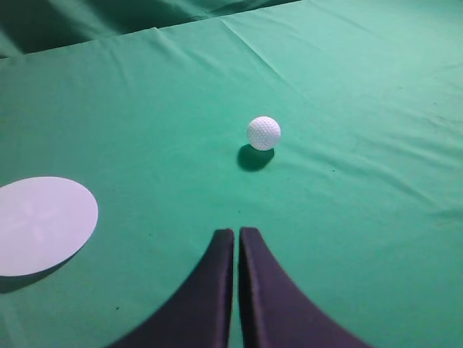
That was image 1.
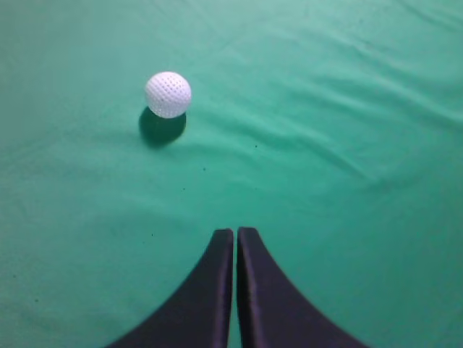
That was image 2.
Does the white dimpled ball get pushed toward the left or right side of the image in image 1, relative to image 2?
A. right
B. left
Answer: A.
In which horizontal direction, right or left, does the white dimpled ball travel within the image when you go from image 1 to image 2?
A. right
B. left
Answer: B.
